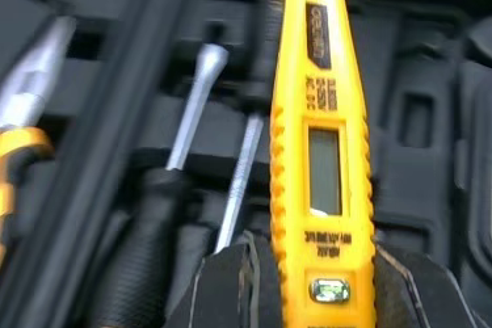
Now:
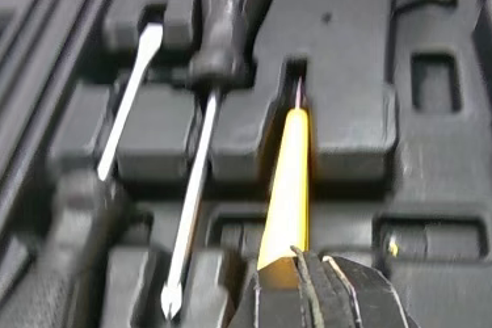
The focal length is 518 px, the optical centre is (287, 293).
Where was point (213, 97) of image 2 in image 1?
[255, 117]
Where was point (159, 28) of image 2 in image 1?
[220, 52]
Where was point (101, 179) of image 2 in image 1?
[174, 171]
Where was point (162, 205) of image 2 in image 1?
[212, 191]
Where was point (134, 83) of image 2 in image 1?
[198, 94]
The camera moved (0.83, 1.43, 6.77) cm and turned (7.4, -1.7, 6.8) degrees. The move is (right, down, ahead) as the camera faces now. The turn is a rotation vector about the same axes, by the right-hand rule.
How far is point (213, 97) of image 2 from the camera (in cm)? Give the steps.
Match in image 1: (255, 117)
Lens distortion: small
Without the rotation = (255, 117) rotated by (-7.4, 1.7, -6.8) degrees = (255, 193)
Parallax in y = 193 − 97 = 96 px
Pixels from centre = 193 − 293 = -100 px
Depth = (focal length × move down − pixels from centre × move ahead) ÷ parallax = (518 × 1.43 − (-100) × 6.77) ÷ 96 = (740.74 − (-677)) ÷ 96 = 1417.74 ÷ 96 = 14.8 cm
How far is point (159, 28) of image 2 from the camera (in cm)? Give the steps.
Match in image 1: (220, 52)
Lens distortion: small
Without the rotation = (220, 52) rotated by (-7.4, 1.7, -6.8) degrees = (216, 138)
Parallax in y = 138 − 28 = 110 px
Pixels from centre = 138 − 293 = -155 px
Depth = (focal length × move down − pixels from centre × move ahead) ÷ parallax = (518 × 1.43 − (-155) × 6.77) ÷ 110 = (740.74 − (-1049.35)) ÷ 110 = 1790.09 ÷ 110 = 16.3 cm
